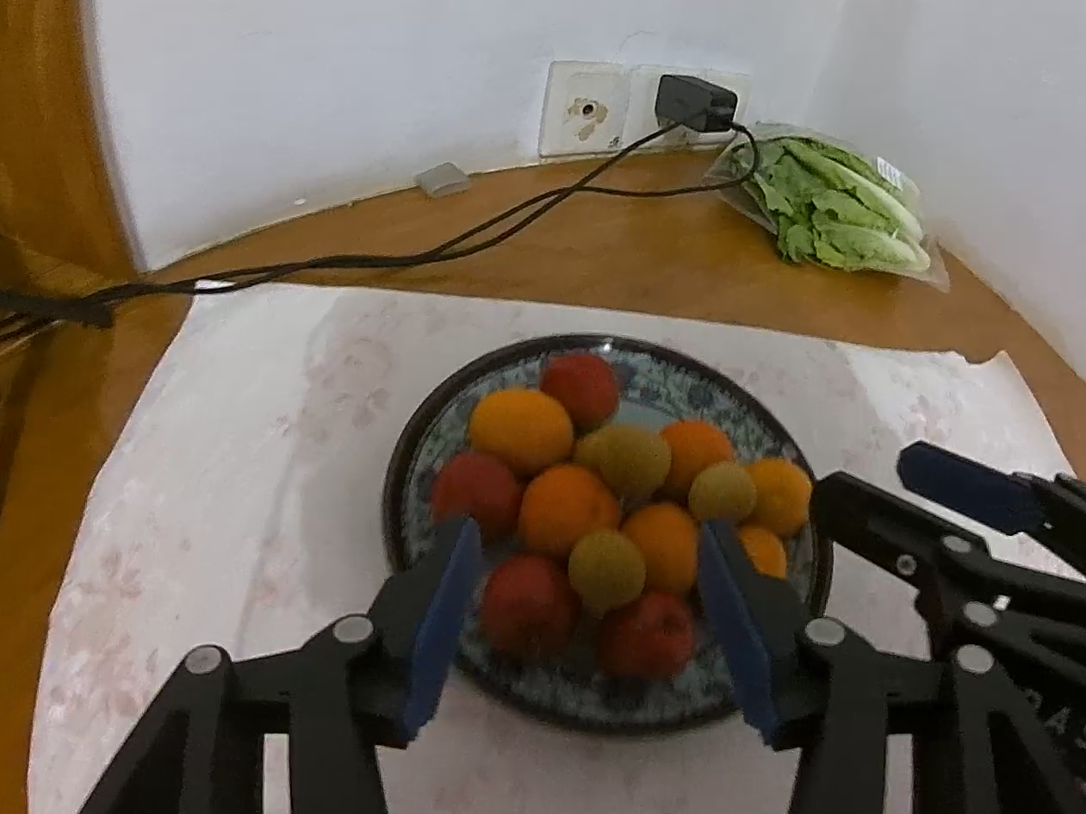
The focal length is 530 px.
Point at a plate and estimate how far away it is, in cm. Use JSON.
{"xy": [426, 424], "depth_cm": 20.2}
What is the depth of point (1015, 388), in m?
0.324
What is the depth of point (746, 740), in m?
0.153
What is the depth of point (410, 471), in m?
0.187
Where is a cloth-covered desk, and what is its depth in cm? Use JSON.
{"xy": [220, 459], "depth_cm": 18.7}
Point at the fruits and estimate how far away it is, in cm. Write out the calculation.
Pixel: (568, 511)
Edges: (518, 534), (605, 485)
Apparent span = √((605 - 518)² + (534 - 485)²) = 100 px
Actual span ≈ 3.3 cm
Depth = focal length × actual span / apparent span = 530 × 3.3 / 100 = 17.5 cm
